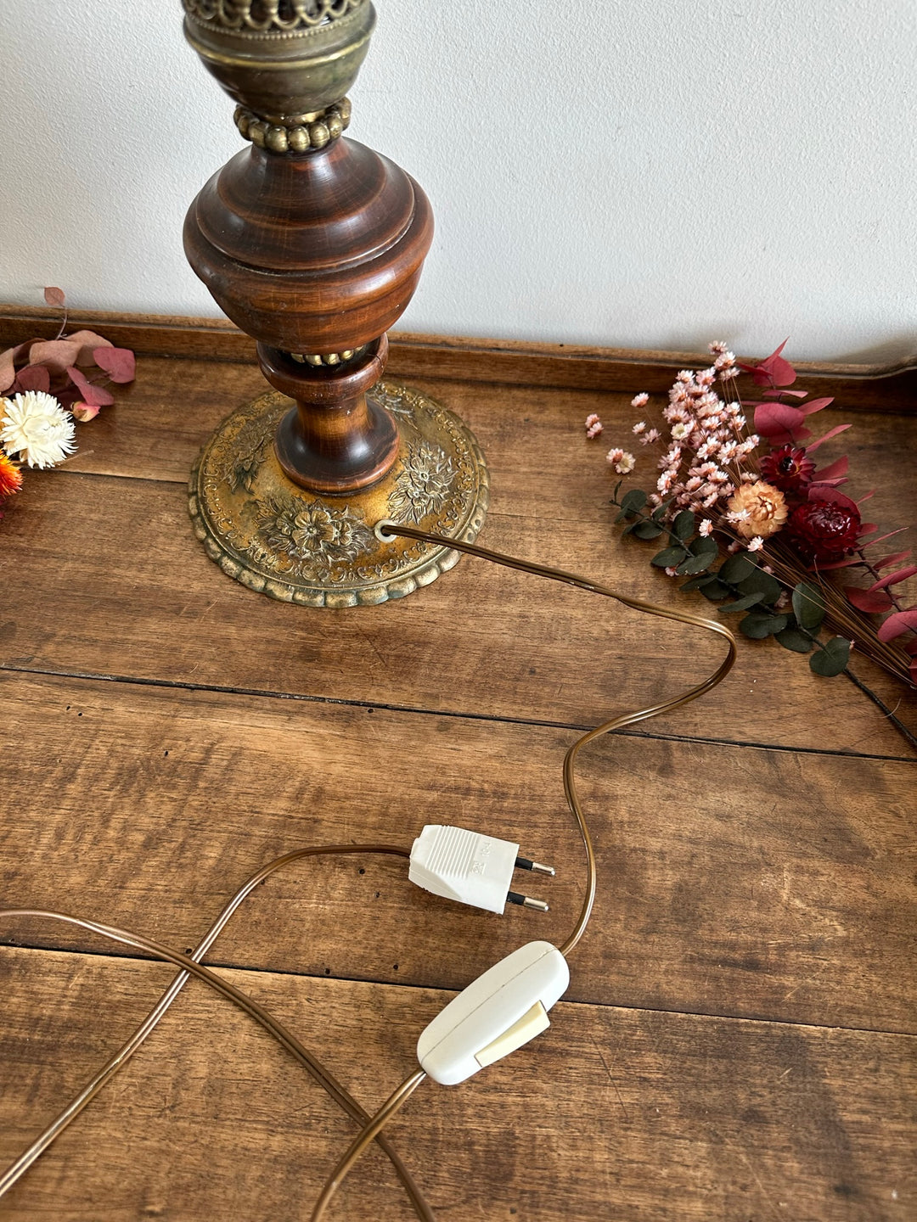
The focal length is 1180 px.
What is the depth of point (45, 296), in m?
0.609
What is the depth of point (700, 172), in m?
0.542
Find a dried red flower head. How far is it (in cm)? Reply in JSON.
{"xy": [823, 530], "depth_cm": 53.4}
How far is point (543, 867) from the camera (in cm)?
46.2
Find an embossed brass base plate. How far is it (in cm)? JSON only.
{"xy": [330, 524], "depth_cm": 54.9}
